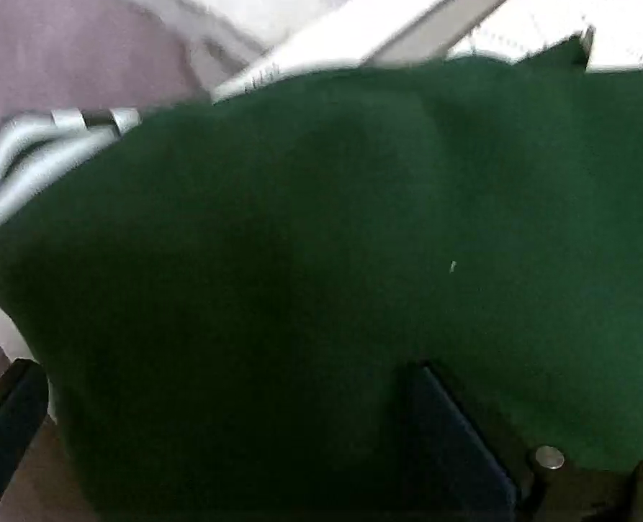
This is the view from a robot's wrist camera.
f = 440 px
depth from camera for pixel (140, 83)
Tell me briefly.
It's roughly 181 mm from the lens.
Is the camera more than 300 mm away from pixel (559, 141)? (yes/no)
No.
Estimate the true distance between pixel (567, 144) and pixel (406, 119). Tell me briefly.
The distance is about 69 mm.
